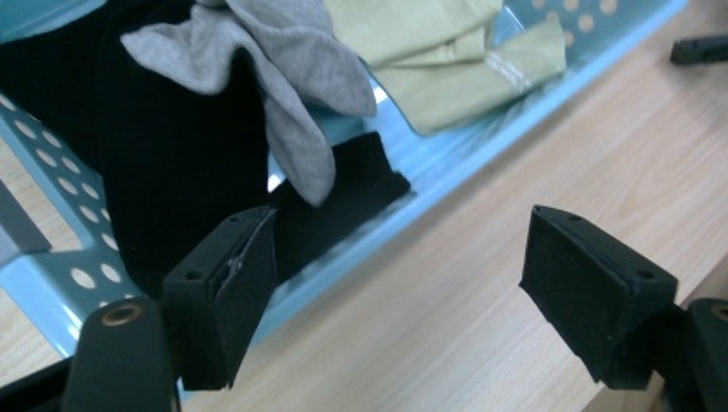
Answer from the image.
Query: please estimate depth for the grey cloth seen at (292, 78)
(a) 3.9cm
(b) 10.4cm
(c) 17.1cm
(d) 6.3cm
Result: c
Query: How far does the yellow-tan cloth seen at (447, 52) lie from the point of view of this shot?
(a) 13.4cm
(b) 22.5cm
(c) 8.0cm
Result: b
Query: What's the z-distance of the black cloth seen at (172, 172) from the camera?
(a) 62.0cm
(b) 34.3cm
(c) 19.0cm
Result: c
